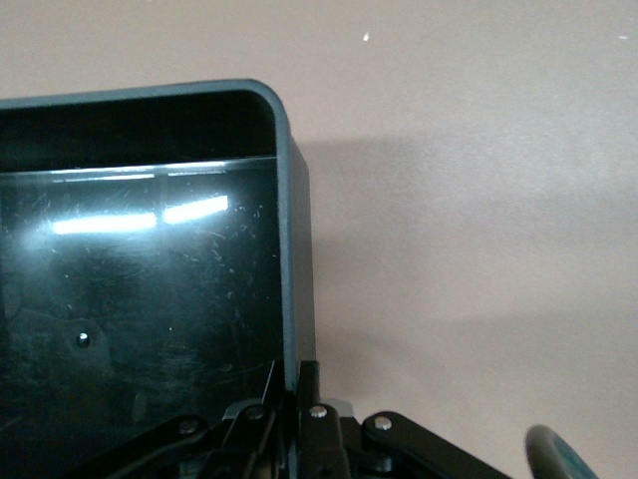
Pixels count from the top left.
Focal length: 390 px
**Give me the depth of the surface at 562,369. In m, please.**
0.224 metres

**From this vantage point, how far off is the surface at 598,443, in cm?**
22.5 centimetres

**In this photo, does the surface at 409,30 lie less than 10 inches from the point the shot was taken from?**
Yes

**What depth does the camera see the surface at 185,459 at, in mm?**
103 millimetres

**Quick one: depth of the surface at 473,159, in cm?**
21.9 centimetres

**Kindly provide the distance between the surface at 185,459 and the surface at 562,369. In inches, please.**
8.5 inches

